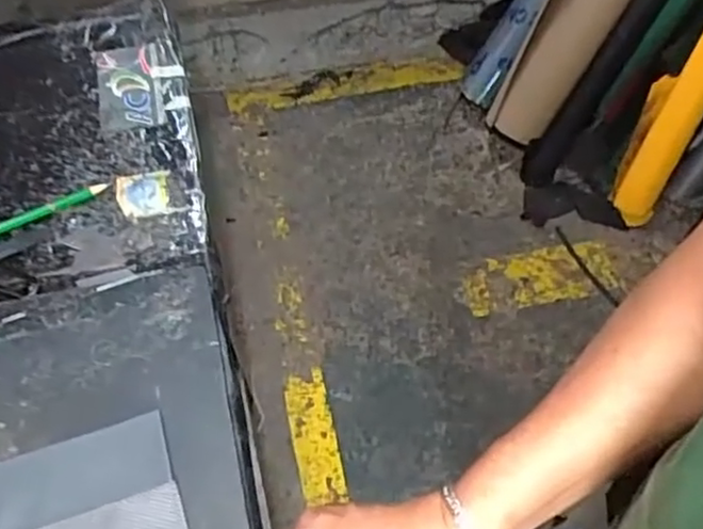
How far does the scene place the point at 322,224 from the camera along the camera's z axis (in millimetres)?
1660

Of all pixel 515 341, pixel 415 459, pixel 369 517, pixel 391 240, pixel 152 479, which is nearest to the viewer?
pixel 369 517

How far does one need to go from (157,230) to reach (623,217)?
1.36 meters

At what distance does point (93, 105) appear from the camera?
61.4 centimetres

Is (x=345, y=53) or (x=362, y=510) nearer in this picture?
(x=362, y=510)

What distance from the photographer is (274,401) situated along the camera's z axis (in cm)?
138.0

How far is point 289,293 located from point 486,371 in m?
0.46

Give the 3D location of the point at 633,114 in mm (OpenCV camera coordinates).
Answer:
(657, -349, 1630)

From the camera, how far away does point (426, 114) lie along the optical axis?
183.0 cm

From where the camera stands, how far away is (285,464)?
1.30 m

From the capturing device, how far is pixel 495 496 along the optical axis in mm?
362

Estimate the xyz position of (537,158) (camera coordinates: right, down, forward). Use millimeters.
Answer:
(453, -258, 1705)

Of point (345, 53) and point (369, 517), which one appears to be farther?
point (345, 53)

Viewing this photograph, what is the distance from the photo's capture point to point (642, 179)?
5.236 ft

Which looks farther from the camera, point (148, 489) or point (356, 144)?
point (356, 144)

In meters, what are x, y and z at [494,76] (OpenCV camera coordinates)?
(0.354, -0.464, 1.728)

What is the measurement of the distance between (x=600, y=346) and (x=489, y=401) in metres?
1.06

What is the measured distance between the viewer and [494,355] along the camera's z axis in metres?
1.46

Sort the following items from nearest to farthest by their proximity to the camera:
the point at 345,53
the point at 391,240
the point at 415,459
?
1. the point at 415,459
2. the point at 391,240
3. the point at 345,53

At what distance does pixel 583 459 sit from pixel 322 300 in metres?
1.18

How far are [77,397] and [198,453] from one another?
9.4 cm

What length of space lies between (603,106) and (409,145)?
0.47 metres

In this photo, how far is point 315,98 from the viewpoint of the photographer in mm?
1908
